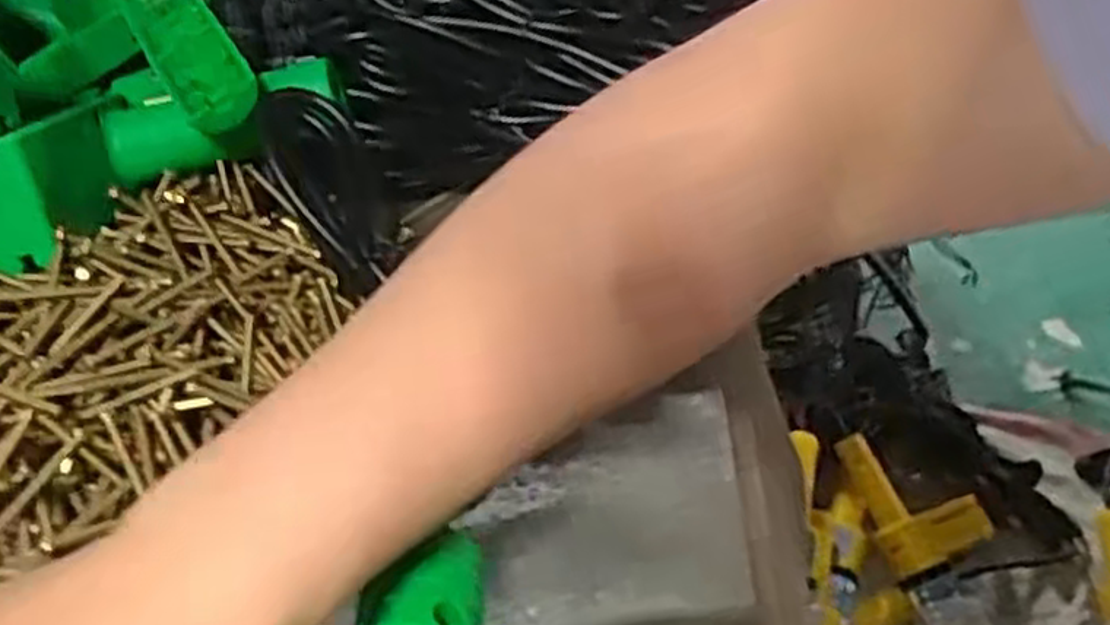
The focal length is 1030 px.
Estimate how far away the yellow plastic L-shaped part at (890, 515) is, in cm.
112.1
